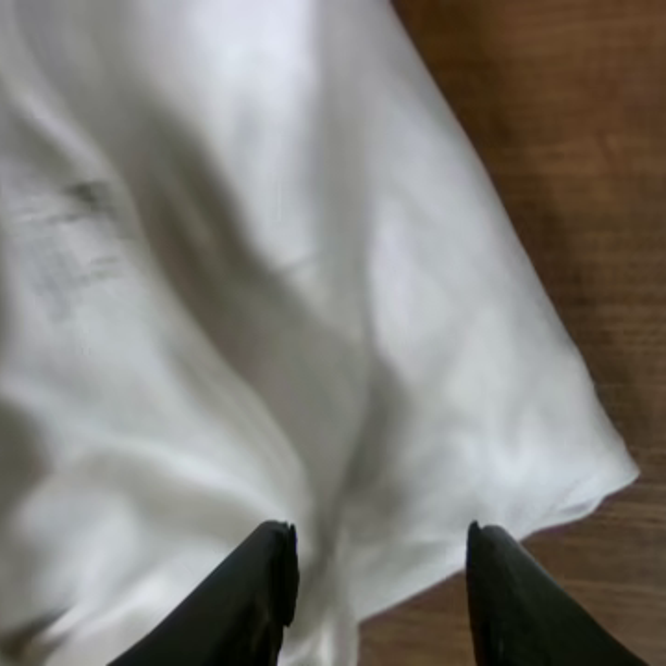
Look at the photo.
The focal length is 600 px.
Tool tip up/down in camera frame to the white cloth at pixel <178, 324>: Up.
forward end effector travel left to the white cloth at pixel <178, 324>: 6.2 centimeters.
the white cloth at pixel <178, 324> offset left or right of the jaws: Left by 5.0 centimeters.
